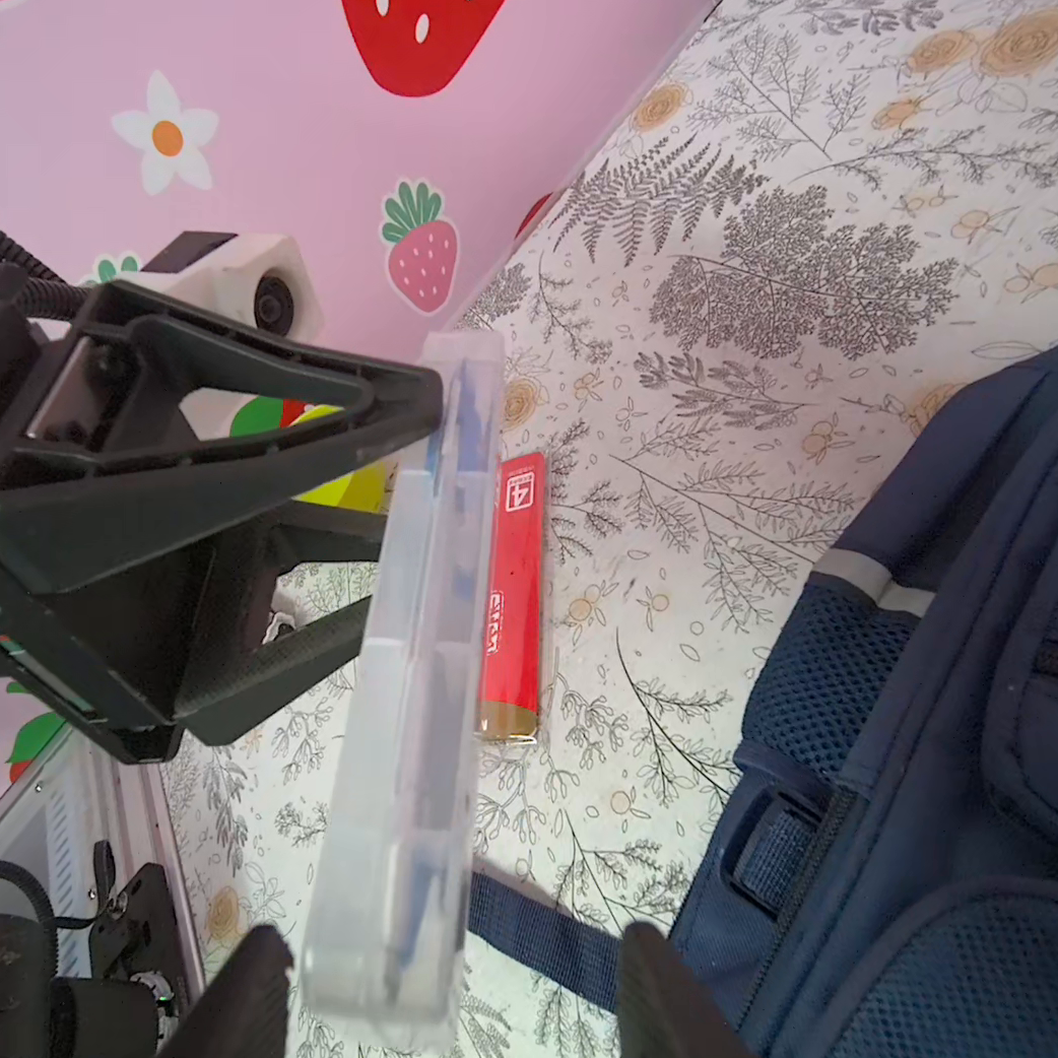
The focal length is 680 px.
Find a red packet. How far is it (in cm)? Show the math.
Position in the image: (512, 627)
Endpoints: (508, 740), (519, 457)
Size in the image = sqrt((519 - 508)^2 + (740 - 457)^2) = 283 px
True size: about 16.0 cm
Distance = focal length * true size / size in the image = 680 * 16.0 / 283 = 38.4 cm
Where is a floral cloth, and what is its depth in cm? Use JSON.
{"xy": [912, 175], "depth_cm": 34.5}
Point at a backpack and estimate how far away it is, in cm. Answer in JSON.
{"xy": [1054, 932], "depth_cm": 13.8}
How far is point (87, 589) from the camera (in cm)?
13.8
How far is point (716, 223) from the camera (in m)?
0.41
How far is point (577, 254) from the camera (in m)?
0.48
